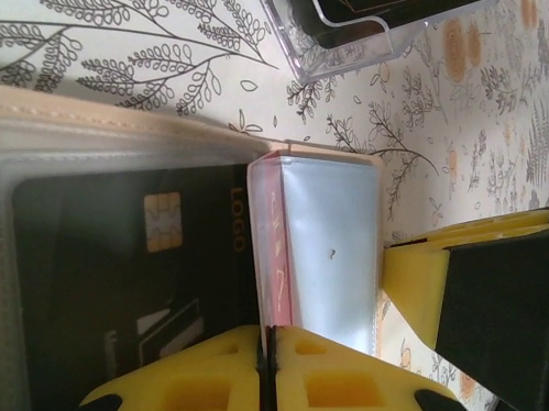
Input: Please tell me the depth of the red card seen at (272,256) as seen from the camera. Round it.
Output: around 12 cm
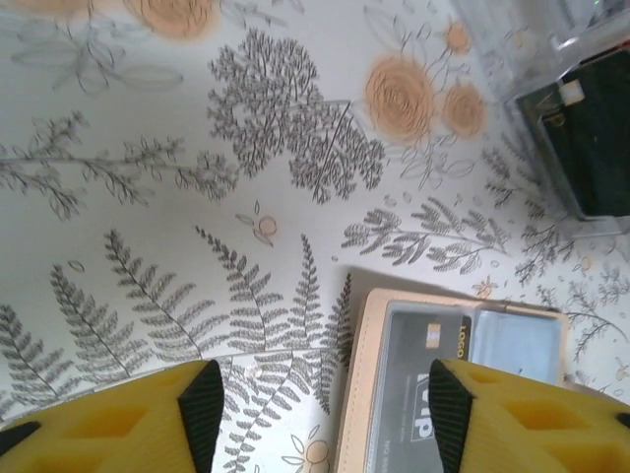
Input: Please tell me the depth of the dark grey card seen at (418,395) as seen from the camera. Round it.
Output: around 17 cm
